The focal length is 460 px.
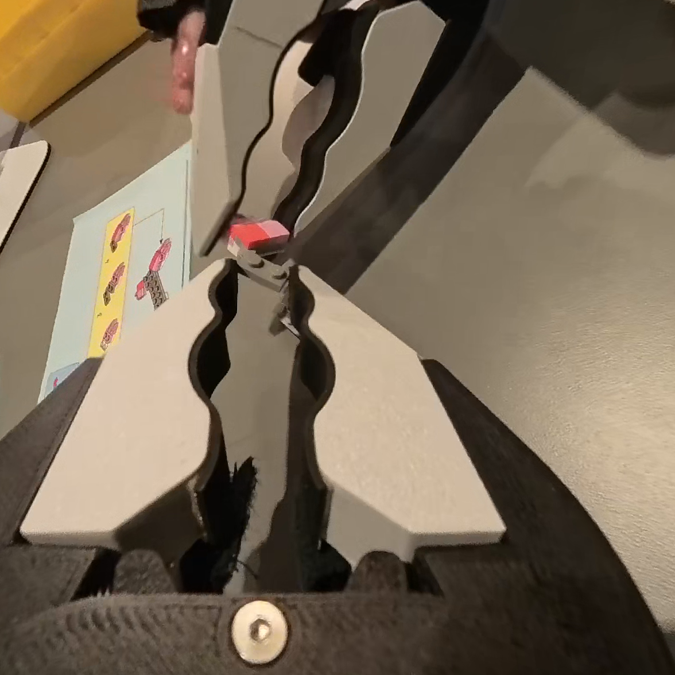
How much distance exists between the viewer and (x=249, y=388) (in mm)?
196

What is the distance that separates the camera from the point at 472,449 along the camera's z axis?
8.2 centimetres

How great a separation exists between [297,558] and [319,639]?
11.9cm

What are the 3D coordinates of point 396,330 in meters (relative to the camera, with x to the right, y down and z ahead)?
(0.019, -0.003, 0.175)

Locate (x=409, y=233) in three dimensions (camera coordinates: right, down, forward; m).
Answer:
(0.026, -0.041, 0.187)

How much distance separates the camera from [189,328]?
0.326ft

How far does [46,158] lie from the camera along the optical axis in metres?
0.41

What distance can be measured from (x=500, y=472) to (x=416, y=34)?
0.14 meters

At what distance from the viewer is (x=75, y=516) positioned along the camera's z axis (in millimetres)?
62

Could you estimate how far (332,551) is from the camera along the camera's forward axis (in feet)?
0.52

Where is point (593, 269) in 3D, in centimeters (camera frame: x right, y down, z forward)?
(7.5, -2.1, 15.3)

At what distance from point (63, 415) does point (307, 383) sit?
0.06 m

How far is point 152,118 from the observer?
327 millimetres

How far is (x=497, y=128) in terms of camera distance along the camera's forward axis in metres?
0.19

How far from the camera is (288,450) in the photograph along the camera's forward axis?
0.582 ft
